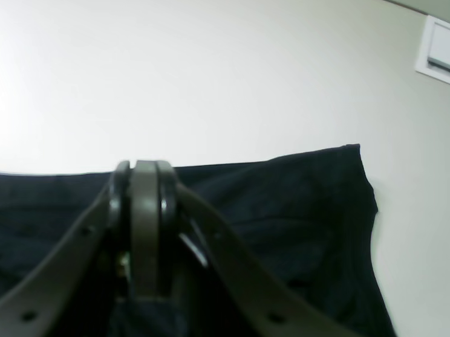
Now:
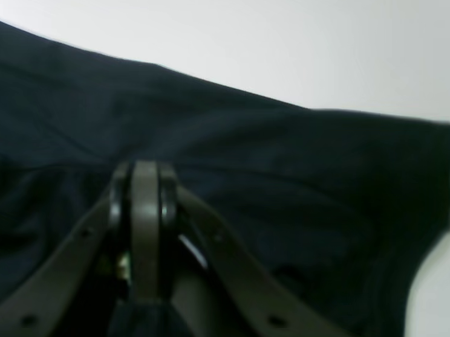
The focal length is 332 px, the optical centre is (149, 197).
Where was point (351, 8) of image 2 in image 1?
[270, 103]
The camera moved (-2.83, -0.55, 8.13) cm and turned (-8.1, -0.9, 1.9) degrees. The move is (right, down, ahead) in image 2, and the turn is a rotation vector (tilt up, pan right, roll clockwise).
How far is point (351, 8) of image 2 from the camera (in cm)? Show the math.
Same point in image 1: (270, 103)
Lens distortion: small
With the camera's turn undone = (270, 103) rotated by (8.1, 0.9, -1.9) degrees = (278, 45)
Parallax in x = 278 - 351 = -73 px
Pixels from centre = 278 - 149 = 129 px
Depth = (focal length * move right - pixels from centre * move ahead) / parallax = (332 * (-2.83) - 129 * 8.13) / (-73) = (-939.56 - 1048.77) / (-73) = -1988.33 / (-73) = 27.2 cm
